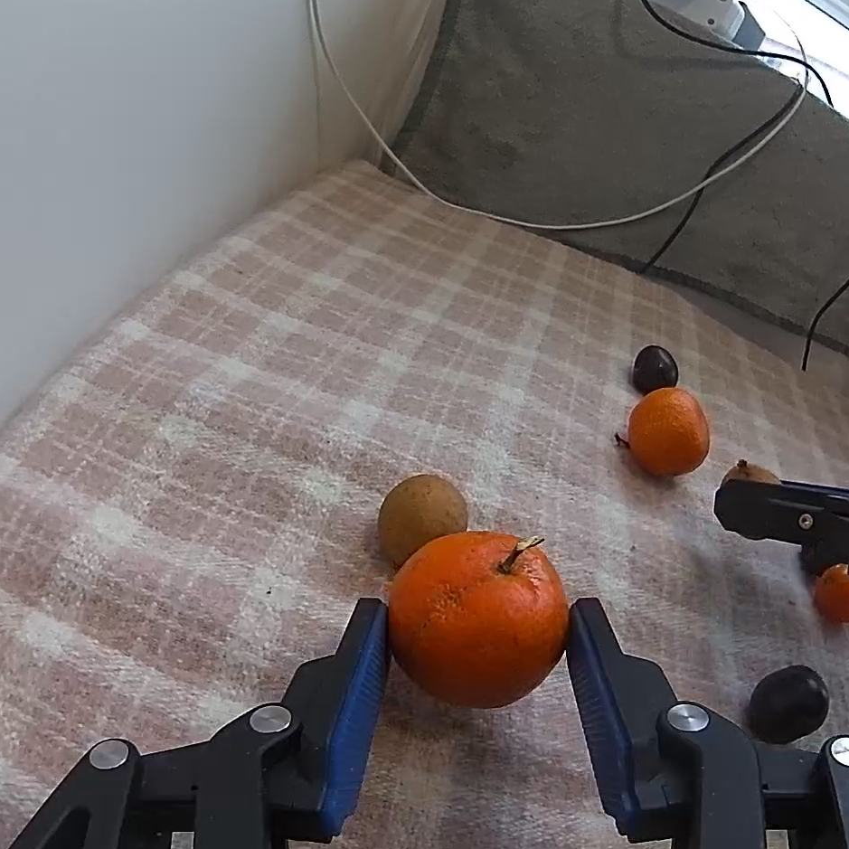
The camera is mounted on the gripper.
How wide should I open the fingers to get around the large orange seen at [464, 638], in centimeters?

3.8

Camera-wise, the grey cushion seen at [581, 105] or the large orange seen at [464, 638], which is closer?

large orange

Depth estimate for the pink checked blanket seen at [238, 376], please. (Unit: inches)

7.3

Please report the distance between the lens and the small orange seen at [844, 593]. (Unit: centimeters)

19.3

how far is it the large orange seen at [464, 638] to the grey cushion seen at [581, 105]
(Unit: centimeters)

36.7

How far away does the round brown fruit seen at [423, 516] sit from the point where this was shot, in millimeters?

151

